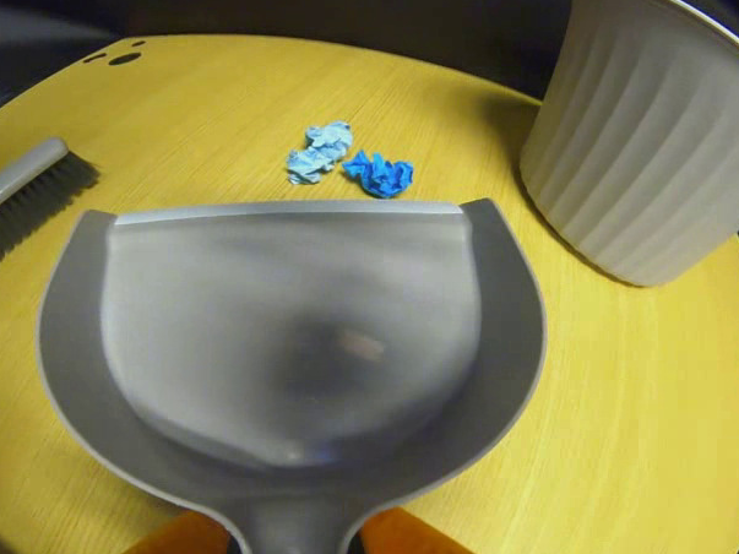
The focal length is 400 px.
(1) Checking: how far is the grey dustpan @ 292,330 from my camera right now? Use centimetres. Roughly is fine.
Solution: Around 17 centimetres.
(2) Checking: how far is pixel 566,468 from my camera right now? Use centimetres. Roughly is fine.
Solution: Around 18 centimetres.
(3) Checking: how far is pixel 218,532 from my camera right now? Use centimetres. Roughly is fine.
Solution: Around 9 centimetres.
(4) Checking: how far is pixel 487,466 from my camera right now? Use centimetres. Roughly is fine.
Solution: Around 18 centimetres.
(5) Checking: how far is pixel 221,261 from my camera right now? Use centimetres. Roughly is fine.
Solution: Around 18 centimetres.
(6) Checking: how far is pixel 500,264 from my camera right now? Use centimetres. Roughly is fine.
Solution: Around 18 centimetres.
